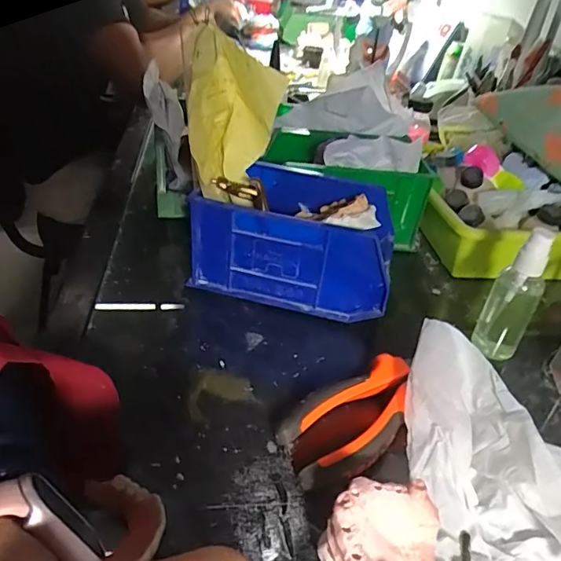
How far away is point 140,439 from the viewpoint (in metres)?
0.303

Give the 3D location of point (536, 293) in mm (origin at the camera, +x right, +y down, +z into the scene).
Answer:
(192, 10, 375)

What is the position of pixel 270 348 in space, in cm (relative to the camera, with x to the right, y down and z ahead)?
(-0.8, 5.3, 39.1)

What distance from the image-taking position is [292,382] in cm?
36.7

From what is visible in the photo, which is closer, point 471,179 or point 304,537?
point 304,537

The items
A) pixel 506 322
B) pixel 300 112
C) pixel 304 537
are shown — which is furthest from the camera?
pixel 300 112

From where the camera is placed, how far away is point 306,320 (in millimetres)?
420

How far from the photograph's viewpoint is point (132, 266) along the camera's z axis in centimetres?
46.3

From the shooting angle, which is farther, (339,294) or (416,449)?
(339,294)

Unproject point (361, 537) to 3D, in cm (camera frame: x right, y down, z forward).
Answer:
(3.7, 12.0, 23.2)

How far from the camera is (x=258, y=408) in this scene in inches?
13.47

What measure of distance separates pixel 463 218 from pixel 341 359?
0.190 metres

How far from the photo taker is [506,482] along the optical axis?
0.893 ft

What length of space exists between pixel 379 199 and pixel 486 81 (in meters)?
0.358

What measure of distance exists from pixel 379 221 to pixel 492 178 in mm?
162

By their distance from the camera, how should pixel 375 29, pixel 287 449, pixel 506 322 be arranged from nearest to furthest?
pixel 287 449
pixel 506 322
pixel 375 29

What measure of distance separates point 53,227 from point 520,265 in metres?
1.044

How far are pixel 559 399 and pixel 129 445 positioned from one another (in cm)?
31.3

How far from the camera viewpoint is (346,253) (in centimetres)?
39.2

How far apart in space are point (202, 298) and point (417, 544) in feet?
0.856

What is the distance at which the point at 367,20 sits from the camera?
100.6cm

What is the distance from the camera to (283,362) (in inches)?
14.90

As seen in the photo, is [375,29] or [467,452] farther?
[375,29]
